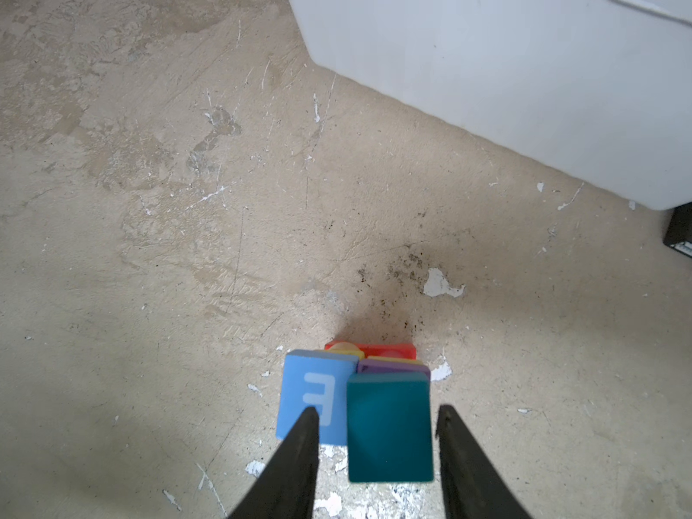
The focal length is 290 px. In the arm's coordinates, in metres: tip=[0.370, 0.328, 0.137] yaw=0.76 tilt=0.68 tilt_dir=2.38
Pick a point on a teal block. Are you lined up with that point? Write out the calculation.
Teal block: at (386, 427)
Going straight down, the gripper lands at: (373, 423)
Offset right in the picture ≈ 0.004 m
Offset up in the picture ≈ -0.001 m
Picture right, in the arm's axes = (cos(yaw), sin(yaw)) = (cos(0.76), sin(0.76)) = (0.725, 0.689)
Picture up, in the arm's axes = (-sin(yaw), cos(yaw)) = (-0.689, 0.725)
Move = offset right * picture right + offset up * picture up = 0.004 * (0.725, 0.689) + (-0.001) * (-0.689, 0.725) = (0.004, 0.002) m
Goal = tip + move = (0.370, 0.328) + (0.004, 0.002) = (0.374, 0.330) m
Length of the move = sqrt(0.004^2 + 0.002^2) = 0.004 m
Lined up (within 0.02 m)? 0.004 < 0.02, so yes
